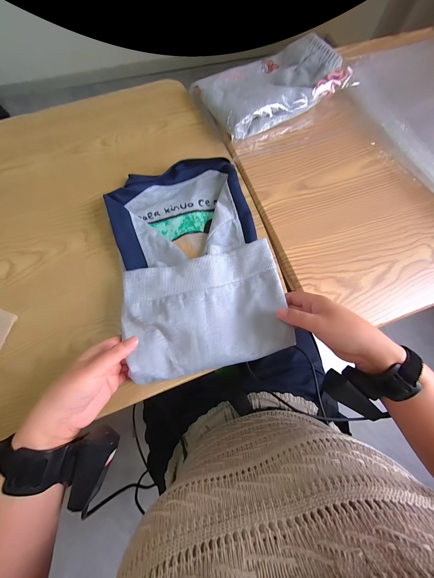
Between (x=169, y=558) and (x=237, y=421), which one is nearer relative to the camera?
(x=169, y=558)

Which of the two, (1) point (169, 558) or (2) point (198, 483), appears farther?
(2) point (198, 483)

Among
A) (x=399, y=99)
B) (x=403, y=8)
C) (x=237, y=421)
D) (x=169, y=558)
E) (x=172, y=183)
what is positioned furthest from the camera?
(x=403, y=8)

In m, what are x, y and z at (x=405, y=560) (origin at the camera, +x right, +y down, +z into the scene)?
(0.109, 0.157, 0.128)

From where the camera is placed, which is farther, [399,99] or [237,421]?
[399,99]

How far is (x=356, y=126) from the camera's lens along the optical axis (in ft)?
1.42

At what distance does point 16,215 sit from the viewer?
38.9 cm

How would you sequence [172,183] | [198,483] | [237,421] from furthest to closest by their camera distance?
1. [172,183]
2. [237,421]
3. [198,483]

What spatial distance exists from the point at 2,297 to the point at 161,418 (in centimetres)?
36.4

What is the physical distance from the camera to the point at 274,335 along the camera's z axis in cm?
31.5

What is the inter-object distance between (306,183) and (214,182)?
17.4 centimetres

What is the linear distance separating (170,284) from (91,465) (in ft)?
0.71

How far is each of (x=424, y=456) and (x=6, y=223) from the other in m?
0.70

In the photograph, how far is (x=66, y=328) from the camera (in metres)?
0.34

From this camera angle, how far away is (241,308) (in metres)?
0.32

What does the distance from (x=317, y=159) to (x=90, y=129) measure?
0.45 meters

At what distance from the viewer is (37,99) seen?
1676 mm

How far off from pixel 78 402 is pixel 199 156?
44.0 centimetres

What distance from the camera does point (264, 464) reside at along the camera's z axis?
0.667ft

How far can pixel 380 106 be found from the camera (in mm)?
442

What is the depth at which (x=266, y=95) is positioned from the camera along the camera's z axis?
40.7cm

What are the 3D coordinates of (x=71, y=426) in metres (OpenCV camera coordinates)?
(-0.152, 0.145, 0.232)

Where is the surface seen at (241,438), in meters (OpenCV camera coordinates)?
(0.032, 0.190, 0.280)
